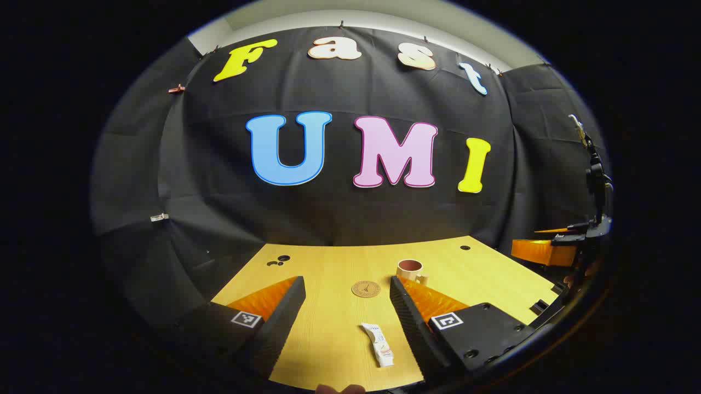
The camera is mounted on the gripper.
Q1. Checking: how far is the round brown cork-like coaster located at (366, 288) from my camera right now? I need it in centimetres.
A1. 49.6 cm

Q2. Ranking point (296, 134) and point (293, 226) by distance from the camera, which comes out farther?
A2. point (293, 226)

Q3. What's the camera's distance to point (217, 282)? I need it in centimetres.
A3. 55.1 cm

Q4. Estimate, in the real 3D scene, the distance from point (291, 83) to point (274, 198). I need it in centimetres.
A4. 56.3 cm

Q5. What distance separates point (309, 120) from the camera? I need it in centimetres.
A5. 59.1 cm

Q6. Please tell me the depth of point (489, 215) as seen from the camera. I need it in centimetres.
A6. 78.5 cm

